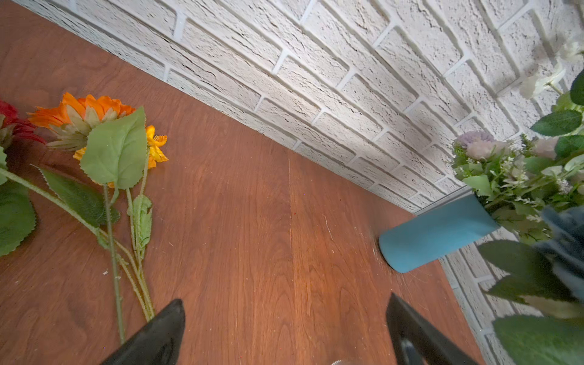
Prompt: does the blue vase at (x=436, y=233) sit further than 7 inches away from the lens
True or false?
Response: true

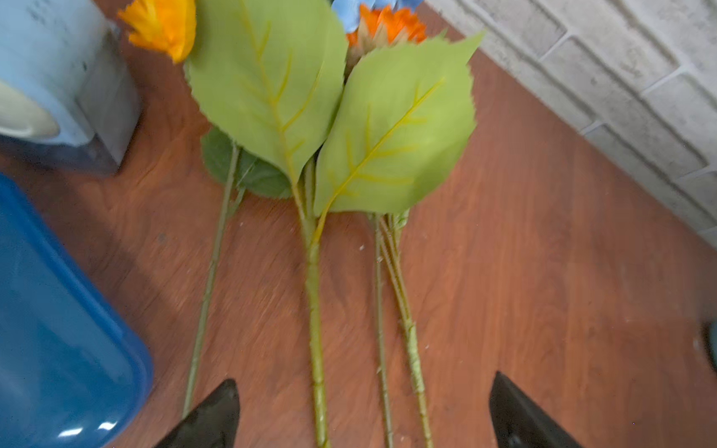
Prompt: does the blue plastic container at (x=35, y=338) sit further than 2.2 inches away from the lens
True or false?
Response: true

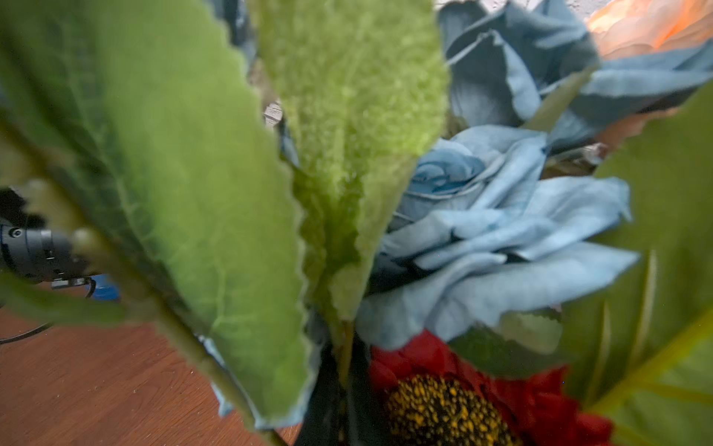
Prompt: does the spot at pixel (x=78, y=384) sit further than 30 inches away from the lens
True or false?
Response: false

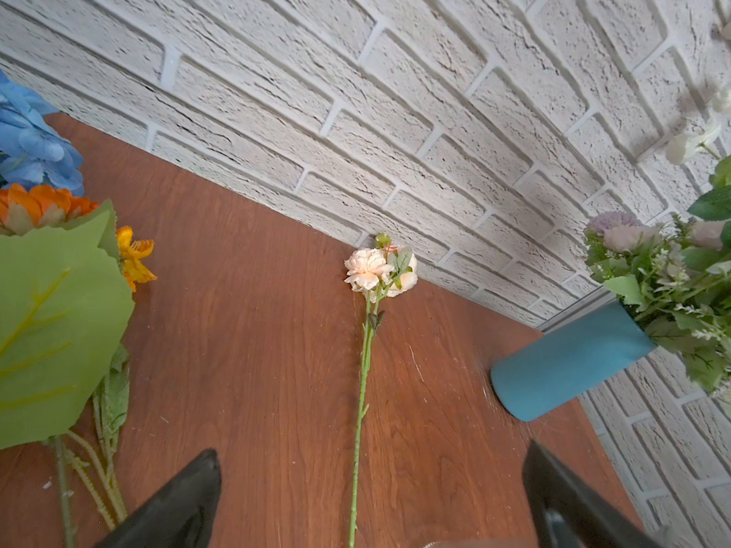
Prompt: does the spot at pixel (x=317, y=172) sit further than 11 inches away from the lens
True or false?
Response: true

